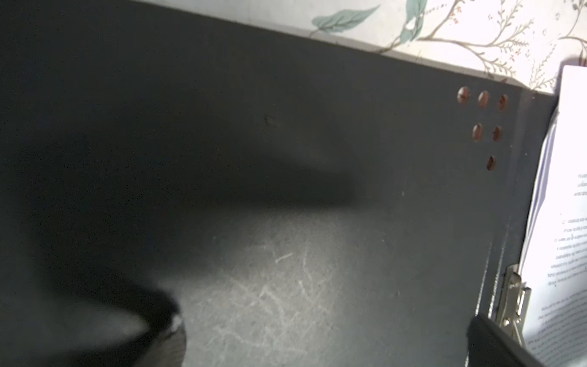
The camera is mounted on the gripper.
Operator: Tell me how far it is between the spot at (435, 193) and the spot at (95, 294). Answer in millimetres. Digits only.
Robot: 132
Operator: Between the spot at (327, 206) and the spot at (435, 193), which is nearer the lens?
Robot: spot at (327, 206)
Operator: The spot at (458, 201) or the spot at (95, 294): which one is nearer the camera?
Robot: spot at (95, 294)
